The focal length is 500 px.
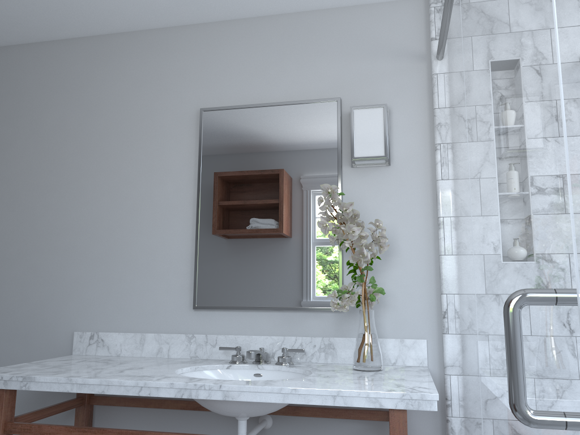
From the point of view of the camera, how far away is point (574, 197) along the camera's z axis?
263 cm

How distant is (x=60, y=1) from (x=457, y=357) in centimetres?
276

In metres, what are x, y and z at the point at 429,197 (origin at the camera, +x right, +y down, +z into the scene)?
(0.61, -0.09, 2.20)

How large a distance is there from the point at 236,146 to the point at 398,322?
43.1 inches

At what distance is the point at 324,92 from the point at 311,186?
46cm

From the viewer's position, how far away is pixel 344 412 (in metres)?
2.07

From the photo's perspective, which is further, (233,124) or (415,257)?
(233,124)

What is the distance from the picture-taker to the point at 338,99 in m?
2.33

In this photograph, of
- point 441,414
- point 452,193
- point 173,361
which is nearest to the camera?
point 441,414

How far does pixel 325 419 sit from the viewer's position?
2146 mm

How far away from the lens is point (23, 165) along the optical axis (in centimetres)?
268

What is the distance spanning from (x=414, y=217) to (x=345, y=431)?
0.96m

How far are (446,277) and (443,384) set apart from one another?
0.44 m

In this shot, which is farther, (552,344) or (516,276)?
(516,276)

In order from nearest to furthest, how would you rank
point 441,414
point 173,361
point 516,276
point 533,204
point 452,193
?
point 441,414
point 173,361
point 516,276
point 533,204
point 452,193

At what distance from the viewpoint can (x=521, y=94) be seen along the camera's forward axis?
2890 mm

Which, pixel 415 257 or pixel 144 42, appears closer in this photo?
pixel 415 257

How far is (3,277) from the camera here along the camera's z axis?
2594 millimetres

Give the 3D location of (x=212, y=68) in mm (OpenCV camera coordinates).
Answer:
(-389, -749, 2529)

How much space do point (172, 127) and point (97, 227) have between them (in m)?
0.63

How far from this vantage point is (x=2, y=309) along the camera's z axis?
2566 mm

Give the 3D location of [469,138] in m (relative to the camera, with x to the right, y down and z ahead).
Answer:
(1.06, -0.47, 2.98)

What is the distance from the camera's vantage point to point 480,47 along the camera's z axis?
3.06m
